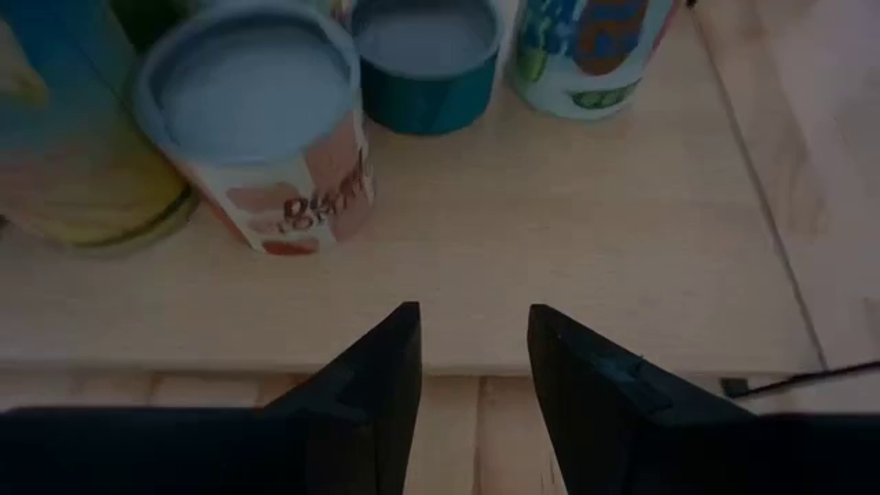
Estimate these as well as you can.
Operator: Vertically, in the tool's frame, how far is it from the tool tip's line to the low teal can at (426, 40) (inches)? Reply in plain English.
Robot: In the eye-in-hand camera, the up/down gap between the gripper's aim and the low teal can at (426, 40) is 3.0 inches up.
Operator: How far forward is the low teal can at (426, 40), measured from the fingertips along where the gripper points (inches)? Reply in plain English.
Robot: Measured along the approach axis, the fingertips are short of the low teal can at (426, 40) by 4.3 inches.
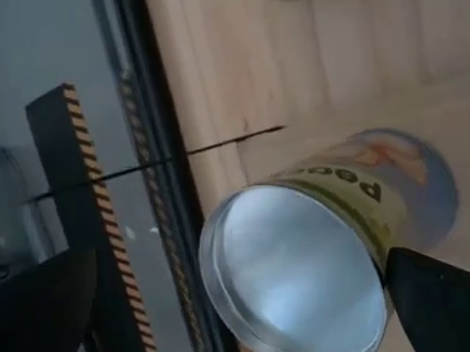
Operator: Vertically, in the tool's frame, how far is it from the tool tip's line to the can at (301, 235) (inches)? Reply in plain English.
Robot: In the eye-in-hand camera, the up/down gap between the gripper's aim and the can at (301, 235) is 0.2 inches up.
Operator: How far forward is the can at (301, 235), measured from the fingertips along where the gripper points (inches)? Reply in plain English.
Robot: Measured along the approach axis, the fingertips are short of the can at (301, 235) by 0.4 inches.
